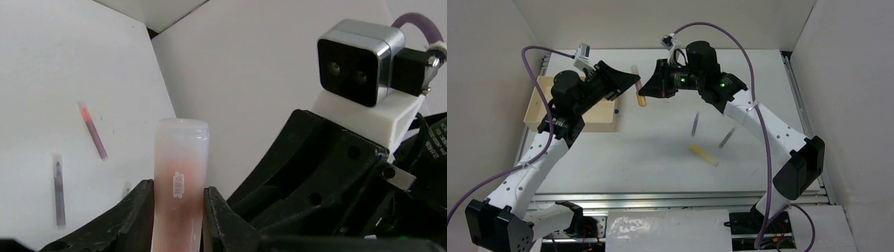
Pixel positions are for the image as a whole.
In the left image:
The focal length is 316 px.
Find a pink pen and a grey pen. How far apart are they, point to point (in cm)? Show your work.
Pink pen: pixel (93, 130), depth ≈ 59.2 cm
Grey pen: pixel (58, 191), depth ≈ 48.7 cm
Difference across the image ≈ 10.6 cm
Depth difference = 59.2 − 48.7 = 10.5 cm
Straight-line distance = √(difference across the image² + depth difference²) = √(10.6² + 10.5²) = 14.9 cm
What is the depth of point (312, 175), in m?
0.176
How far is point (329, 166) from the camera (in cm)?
17.3
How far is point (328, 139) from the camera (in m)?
0.192
